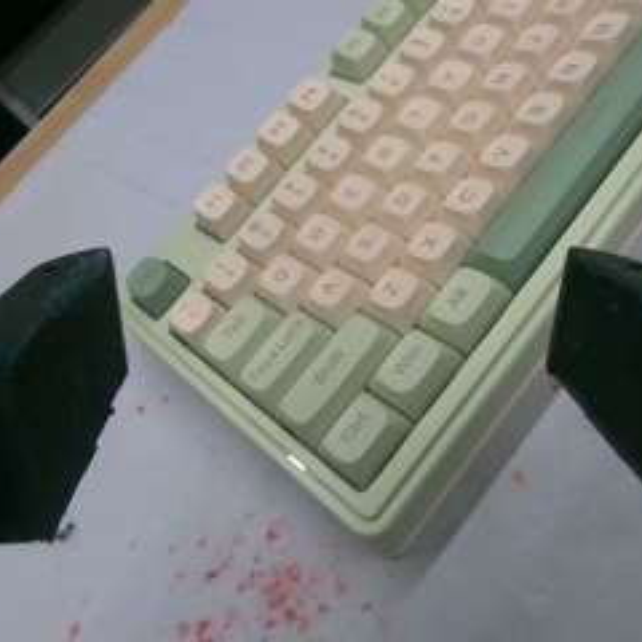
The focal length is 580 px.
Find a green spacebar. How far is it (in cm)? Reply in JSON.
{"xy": [517, 239], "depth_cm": 16.5}
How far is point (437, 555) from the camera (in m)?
0.16
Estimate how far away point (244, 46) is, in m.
0.35
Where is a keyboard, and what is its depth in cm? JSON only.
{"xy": [490, 132], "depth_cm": 19.1}
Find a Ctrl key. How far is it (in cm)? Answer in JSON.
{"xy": [367, 434], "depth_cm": 15.5}
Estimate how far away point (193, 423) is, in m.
0.22
